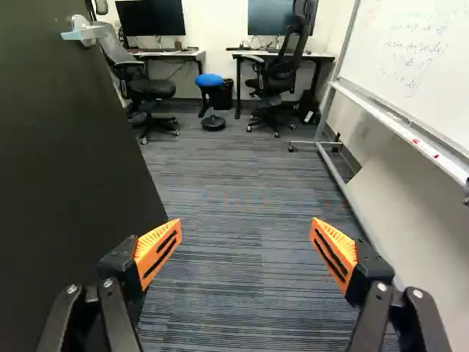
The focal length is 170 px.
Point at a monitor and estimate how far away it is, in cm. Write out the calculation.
Location: (143, 17)
Edge pixels: (120, 18), (183, 17)
Apparent span = √((183 - 120)² + (18 - 17)²) = 63 px
Actual span ≈ 79.9 cm
Depth = focal length × actual span / apparent span = 170 × 79.9 / 63 = 215.6 cm
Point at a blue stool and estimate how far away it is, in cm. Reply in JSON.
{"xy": [209, 82], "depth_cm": 188.5}
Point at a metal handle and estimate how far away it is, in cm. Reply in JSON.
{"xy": [83, 32], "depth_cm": 45.2}
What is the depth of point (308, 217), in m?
1.244
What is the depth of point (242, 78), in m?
2.739
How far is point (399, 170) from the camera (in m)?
0.987
